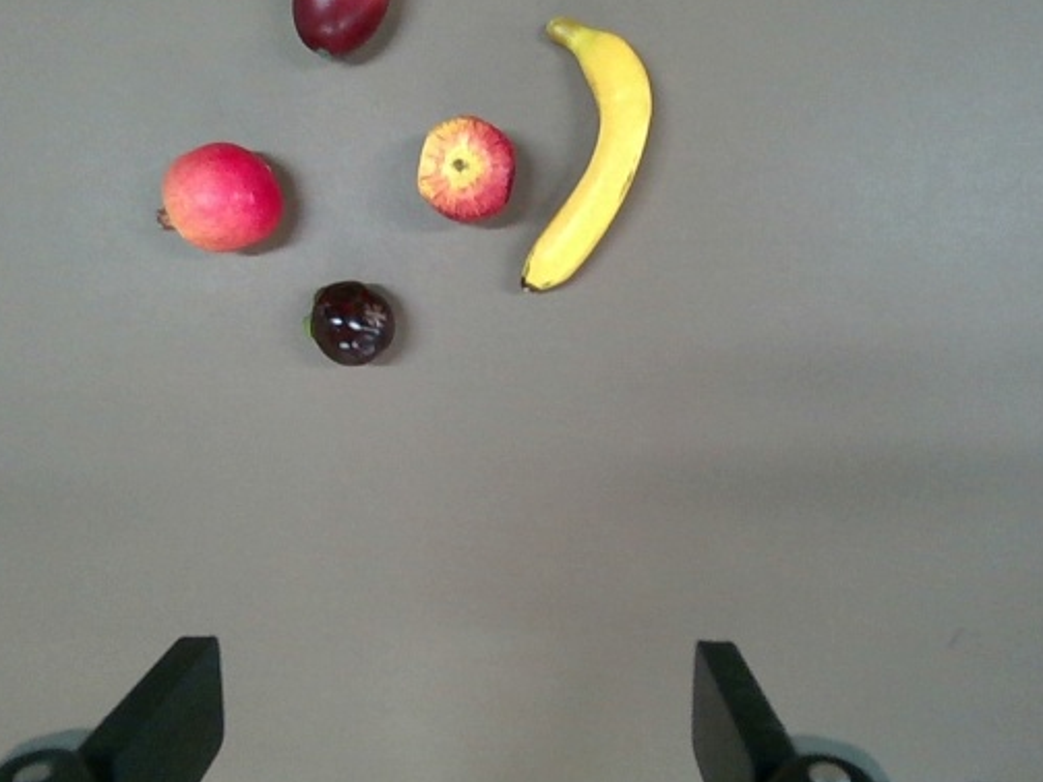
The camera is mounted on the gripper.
For the red fruit located at [222, 195], the width is 7.9 cm.
The camera is separated from the banana by 54.4 cm.
